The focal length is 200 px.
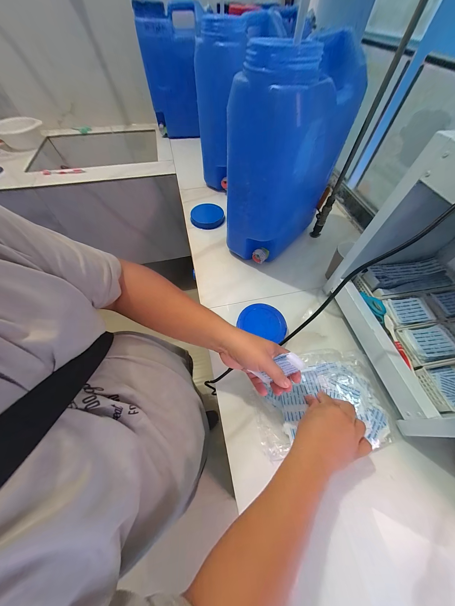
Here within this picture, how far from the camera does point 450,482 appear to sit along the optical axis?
358 mm

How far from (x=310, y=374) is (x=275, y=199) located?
380 mm

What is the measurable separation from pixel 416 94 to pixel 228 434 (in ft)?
2.955

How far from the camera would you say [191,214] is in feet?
2.351

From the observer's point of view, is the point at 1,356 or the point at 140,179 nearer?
the point at 1,356

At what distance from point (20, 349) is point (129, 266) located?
7.98 inches

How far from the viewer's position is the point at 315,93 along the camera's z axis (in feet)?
1.052

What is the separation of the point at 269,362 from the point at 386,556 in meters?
0.357

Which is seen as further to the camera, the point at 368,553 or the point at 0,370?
the point at 368,553

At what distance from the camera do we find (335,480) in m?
0.364

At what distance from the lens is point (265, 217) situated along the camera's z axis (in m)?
0.456

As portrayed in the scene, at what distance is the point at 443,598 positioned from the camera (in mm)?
280

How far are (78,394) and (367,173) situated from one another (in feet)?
3.030

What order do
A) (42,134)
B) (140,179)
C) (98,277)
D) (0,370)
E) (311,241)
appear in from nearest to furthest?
1. (0,370)
2. (98,277)
3. (311,241)
4. (140,179)
5. (42,134)

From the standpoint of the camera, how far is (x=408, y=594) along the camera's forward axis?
28.7 centimetres

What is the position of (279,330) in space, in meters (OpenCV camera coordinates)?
(0.125, 0.067, 0.481)

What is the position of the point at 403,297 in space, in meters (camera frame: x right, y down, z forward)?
(0.390, -0.012, 0.443)

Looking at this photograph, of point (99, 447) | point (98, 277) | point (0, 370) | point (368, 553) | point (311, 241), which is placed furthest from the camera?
point (311, 241)

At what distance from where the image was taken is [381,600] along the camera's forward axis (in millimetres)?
290

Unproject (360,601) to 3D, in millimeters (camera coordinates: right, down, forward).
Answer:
(197, 442, 296)

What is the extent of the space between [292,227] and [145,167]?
769 mm

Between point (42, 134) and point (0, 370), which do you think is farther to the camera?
point (42, 134)

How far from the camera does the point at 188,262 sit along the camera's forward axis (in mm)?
1327
